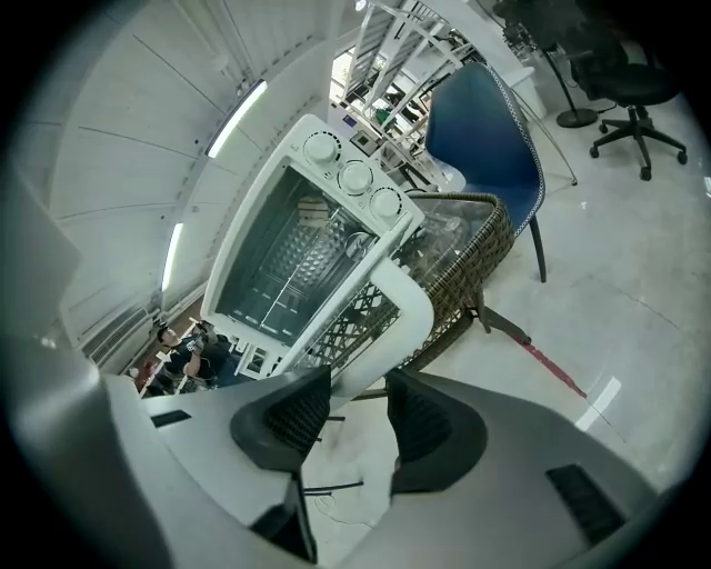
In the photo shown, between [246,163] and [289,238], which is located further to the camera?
[246,163]

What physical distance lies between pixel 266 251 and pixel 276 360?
1.159 metres

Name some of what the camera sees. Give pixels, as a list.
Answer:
- handle (412, 317)

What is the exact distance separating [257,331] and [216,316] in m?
0.093

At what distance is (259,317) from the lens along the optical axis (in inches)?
14.23

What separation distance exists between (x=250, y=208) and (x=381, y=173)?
0.202 meters

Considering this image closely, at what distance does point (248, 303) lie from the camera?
1.196 ft

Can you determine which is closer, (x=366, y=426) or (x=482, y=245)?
(x=482, y=245)

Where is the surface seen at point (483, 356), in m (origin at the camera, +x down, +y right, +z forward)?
(0.299, 0.522, 0.573)

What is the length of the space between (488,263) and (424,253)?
0.347 ft

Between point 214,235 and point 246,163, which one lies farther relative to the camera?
point 214,235

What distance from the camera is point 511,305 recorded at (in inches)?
23.77

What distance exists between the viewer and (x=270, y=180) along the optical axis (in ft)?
0.665

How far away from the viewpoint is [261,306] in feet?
1.295

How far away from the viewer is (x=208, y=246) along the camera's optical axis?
3.234m

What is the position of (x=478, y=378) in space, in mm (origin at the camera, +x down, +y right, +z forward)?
(379, 482, 540)

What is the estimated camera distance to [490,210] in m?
0.183

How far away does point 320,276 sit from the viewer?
0.533 meters
